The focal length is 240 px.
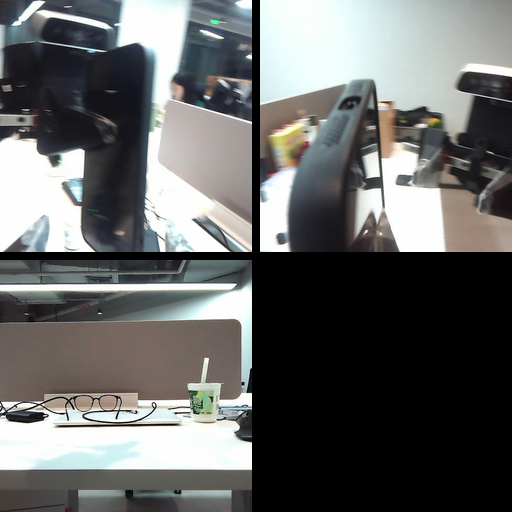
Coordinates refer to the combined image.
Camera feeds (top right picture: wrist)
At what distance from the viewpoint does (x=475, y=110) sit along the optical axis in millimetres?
265

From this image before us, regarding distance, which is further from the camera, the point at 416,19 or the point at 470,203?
the point at 470,203

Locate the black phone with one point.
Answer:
(331, 178)

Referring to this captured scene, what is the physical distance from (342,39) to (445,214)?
1.634 m

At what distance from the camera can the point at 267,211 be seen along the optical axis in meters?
0.845

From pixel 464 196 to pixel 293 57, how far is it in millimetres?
1948

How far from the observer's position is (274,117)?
101.2 centimetres

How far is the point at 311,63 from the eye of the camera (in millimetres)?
1859

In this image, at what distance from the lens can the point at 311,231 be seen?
0.198 feet

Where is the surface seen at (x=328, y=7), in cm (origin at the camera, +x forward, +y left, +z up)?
(171.4, 40.8, 83.9)

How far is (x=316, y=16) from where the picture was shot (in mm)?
1744

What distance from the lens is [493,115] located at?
261mm

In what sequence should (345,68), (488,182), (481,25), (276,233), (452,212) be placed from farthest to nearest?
(452,212) → (345,68) → (481,25) → (276,233) → (488,182)

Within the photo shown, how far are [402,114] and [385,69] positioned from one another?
14.78 inches

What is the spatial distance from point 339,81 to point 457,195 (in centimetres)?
153.6

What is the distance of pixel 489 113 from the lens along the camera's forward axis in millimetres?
261

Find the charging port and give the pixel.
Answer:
(350,102)

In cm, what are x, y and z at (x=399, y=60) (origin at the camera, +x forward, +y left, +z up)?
(173.9, -10.2, 48.1)

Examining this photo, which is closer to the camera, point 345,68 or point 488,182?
point 488,182
